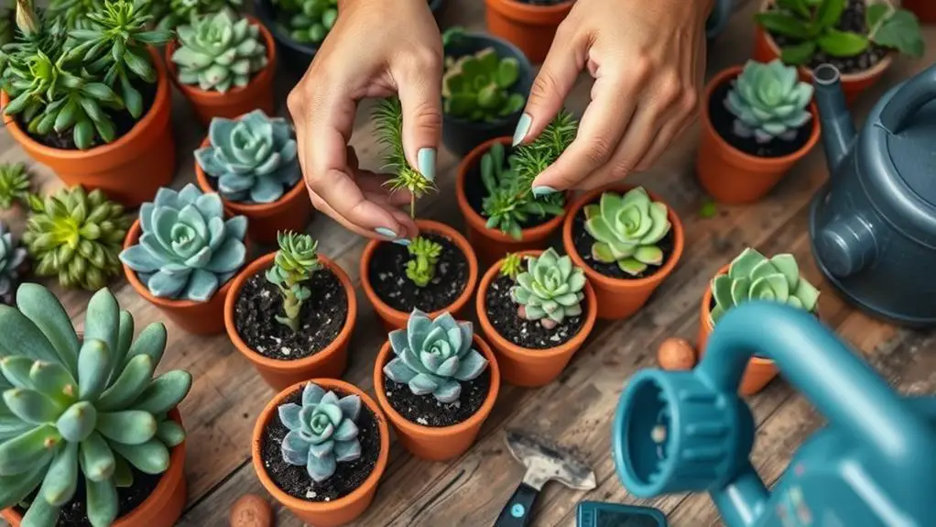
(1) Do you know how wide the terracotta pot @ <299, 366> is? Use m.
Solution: About 0.090m.
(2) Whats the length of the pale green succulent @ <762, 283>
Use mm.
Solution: About 66mm.
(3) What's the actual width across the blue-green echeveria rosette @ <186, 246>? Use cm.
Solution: About 7.9cm.
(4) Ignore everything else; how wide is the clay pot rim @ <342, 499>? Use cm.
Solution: About 8.7cm.
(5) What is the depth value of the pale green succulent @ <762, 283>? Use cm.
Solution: About 85.8cm.
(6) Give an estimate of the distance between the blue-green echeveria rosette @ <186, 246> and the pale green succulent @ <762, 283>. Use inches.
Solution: About 14.7in.
